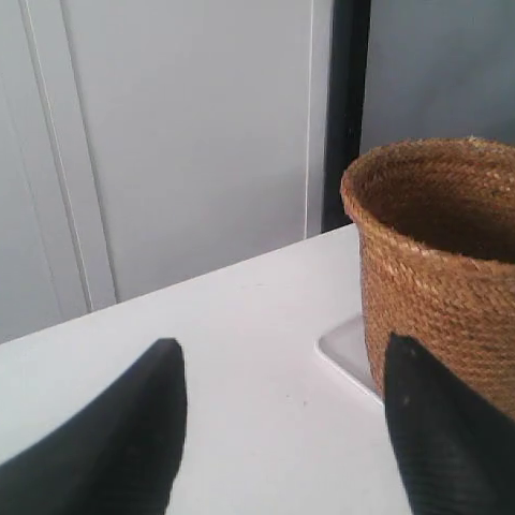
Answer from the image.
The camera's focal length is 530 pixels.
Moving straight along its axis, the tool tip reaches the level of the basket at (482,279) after 0.271 m.
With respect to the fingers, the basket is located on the right.
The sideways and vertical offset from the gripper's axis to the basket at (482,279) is 0.158 m to the right and 0.105 m down.
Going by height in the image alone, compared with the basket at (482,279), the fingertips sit lower.
